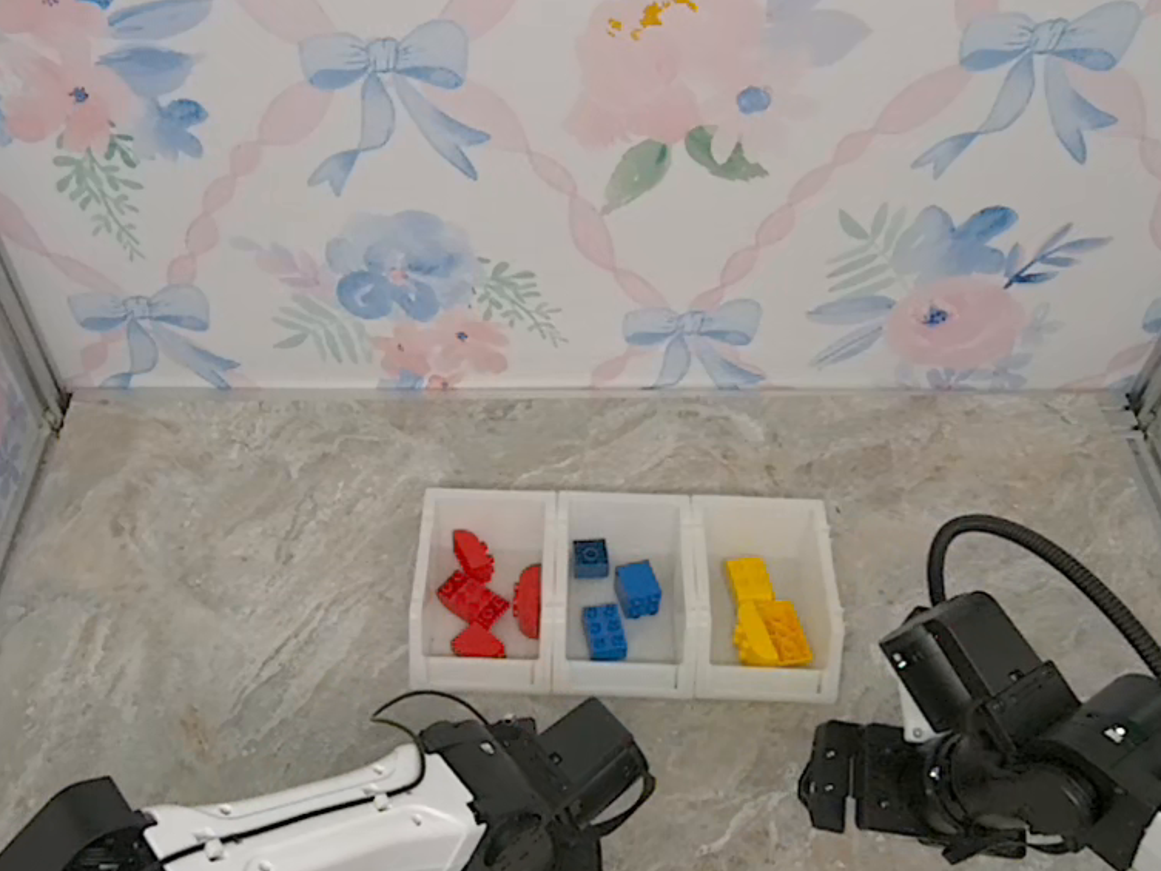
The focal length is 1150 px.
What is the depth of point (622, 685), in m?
0.977
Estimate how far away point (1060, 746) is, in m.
0.544
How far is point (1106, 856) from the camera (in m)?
0.551
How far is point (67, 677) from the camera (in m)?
1.018
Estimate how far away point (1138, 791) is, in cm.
51.8
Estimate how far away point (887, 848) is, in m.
0.922
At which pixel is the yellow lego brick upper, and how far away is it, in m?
(753, 583), 1.060 m
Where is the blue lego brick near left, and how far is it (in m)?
(608, 642), 1.018 m
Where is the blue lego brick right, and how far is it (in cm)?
(639, 583), 105.2 cm
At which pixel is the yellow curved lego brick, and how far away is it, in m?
(793, 649), 1.011 m
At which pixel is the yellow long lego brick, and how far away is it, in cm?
(754, 649), 100.4 cm
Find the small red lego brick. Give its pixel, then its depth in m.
(480, 642), 1.032 m
